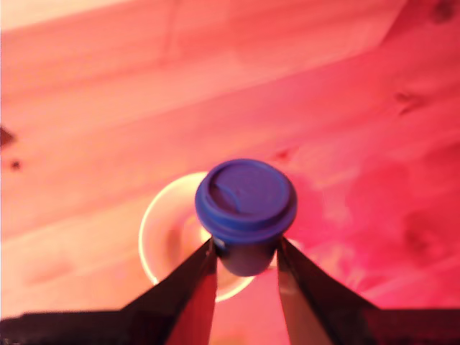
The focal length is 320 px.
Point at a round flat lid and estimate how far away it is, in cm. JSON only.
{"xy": [245, 213], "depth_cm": 9.0}
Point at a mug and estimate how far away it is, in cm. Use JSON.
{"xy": [152, 238], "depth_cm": 21.4}
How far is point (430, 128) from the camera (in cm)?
31.6
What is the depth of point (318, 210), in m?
0.29
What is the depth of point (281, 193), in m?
0.10
